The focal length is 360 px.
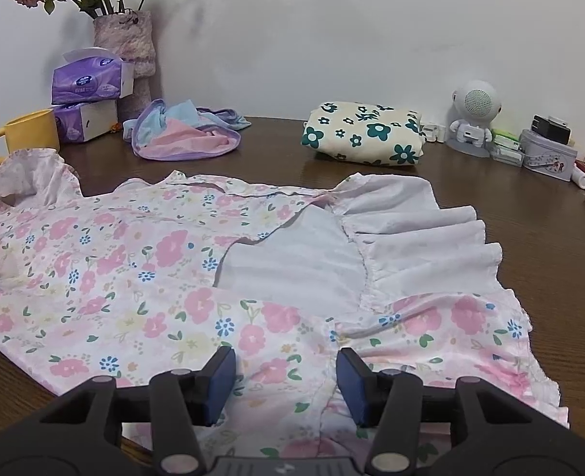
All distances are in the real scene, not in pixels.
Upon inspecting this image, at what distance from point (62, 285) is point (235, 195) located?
0.16 m

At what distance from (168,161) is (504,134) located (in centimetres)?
55.5

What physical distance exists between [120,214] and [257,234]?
111 mm

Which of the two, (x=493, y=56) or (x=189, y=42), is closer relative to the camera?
(x=493, y=56)

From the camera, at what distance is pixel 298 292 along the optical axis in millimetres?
204

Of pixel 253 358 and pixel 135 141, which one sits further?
pixel 135 141

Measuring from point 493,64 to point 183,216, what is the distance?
600 millimetres

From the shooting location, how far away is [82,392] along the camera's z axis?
7.2 centimetres

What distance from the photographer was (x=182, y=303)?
0.18 metres

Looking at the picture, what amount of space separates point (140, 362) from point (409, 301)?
4.91 inches

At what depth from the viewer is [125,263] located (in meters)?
0.21

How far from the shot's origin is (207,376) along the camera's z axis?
97mm

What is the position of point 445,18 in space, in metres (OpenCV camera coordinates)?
(0.272, -0.399, 0.517)

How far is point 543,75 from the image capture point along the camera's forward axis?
503 mm

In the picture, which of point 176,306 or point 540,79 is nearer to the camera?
point 176,306

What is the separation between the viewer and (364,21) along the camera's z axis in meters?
0.56

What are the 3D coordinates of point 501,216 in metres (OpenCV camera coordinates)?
(0.222, -0.028, 0.339)

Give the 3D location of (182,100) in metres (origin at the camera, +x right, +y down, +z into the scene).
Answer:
(-0.235, -0.303, 0.720)

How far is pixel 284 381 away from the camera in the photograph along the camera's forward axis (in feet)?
0.45

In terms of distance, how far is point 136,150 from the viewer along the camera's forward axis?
45.2cm

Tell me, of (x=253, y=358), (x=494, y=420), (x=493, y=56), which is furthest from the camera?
(x=493, y=56)

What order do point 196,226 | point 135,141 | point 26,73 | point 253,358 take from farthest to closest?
point 26,73 > point 135,141 > point 196,226 > point 253,358

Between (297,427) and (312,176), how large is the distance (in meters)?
0.31
